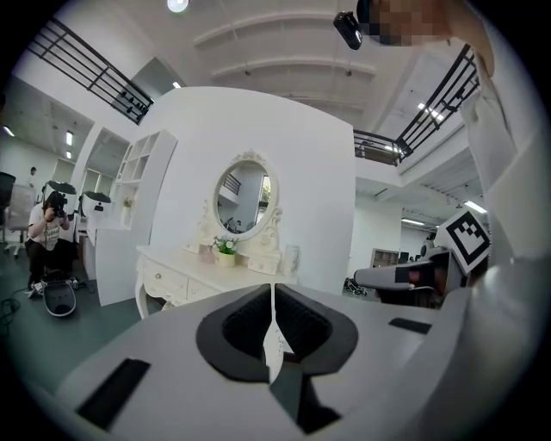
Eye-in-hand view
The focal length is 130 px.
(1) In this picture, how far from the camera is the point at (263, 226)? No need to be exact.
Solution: about 0.86 metres
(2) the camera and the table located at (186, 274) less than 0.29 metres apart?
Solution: no
